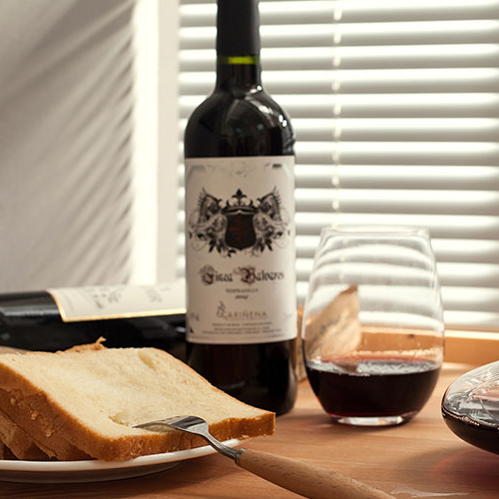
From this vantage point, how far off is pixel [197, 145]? 36.1 in
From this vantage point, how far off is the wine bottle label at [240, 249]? 35.8 in
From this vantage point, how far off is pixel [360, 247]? 35.6 in
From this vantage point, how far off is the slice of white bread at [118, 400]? 32.2 in
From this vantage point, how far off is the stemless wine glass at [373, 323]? 35.4 in
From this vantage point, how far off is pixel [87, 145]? 51.4 in
